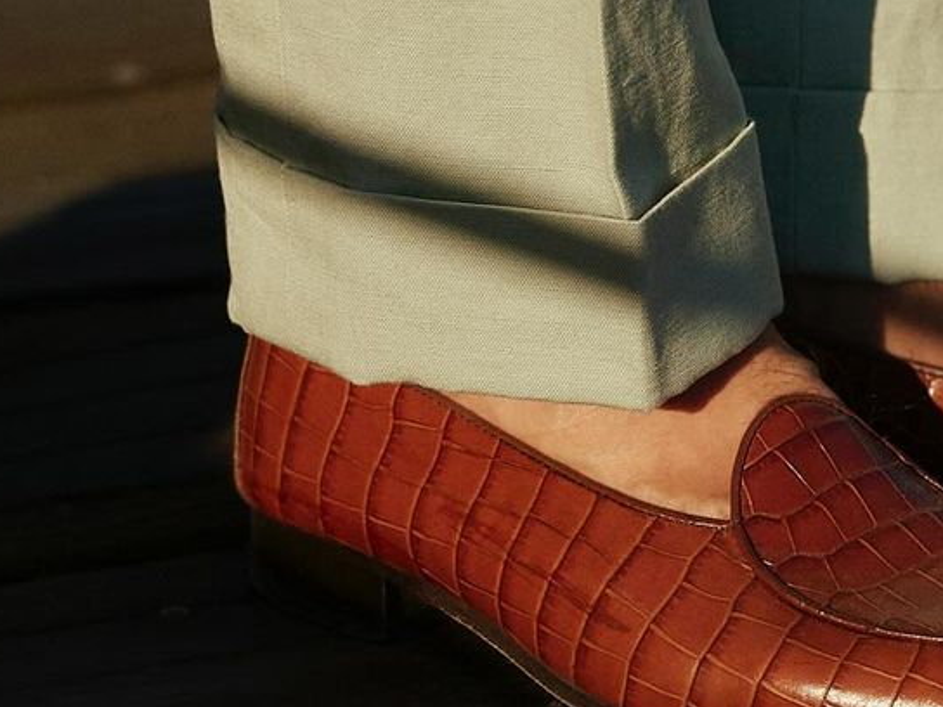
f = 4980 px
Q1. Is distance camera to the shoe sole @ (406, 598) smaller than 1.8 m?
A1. yep

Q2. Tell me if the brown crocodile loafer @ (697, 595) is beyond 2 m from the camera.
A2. nope

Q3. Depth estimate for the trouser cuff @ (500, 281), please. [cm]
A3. 136.6 cm

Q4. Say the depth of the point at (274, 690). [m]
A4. 1.421 m

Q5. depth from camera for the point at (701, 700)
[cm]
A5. 137.3 cm

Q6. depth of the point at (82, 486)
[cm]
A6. 153.2 cm

